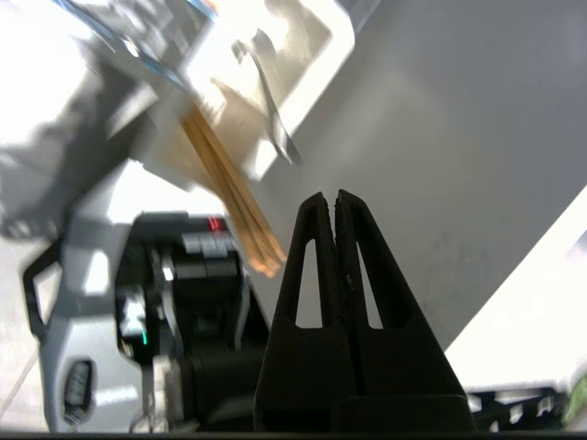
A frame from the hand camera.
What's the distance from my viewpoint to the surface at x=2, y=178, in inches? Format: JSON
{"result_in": 31.0}
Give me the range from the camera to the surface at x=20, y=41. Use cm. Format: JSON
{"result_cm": 68.6}
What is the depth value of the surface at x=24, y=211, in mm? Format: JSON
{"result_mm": 829}
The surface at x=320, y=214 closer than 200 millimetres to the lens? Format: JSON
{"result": true}
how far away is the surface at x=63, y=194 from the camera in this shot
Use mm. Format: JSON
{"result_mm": 835}
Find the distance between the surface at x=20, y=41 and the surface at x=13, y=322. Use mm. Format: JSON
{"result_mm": 631}
